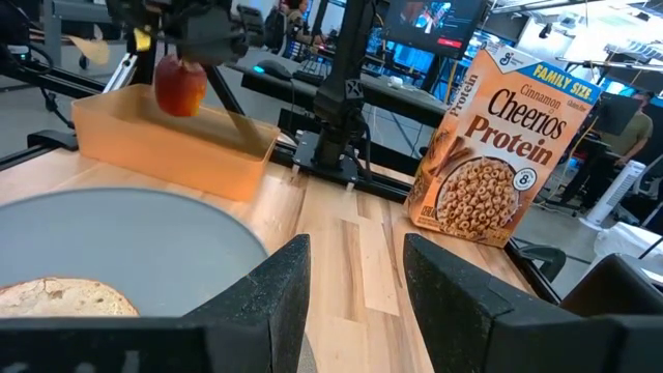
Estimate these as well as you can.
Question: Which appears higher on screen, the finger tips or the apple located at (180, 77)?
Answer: the apple located at (180, 77)

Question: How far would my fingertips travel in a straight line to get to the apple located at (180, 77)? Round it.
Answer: roughly 45 centimeters

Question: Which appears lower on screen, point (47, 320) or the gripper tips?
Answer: point (47, 320)

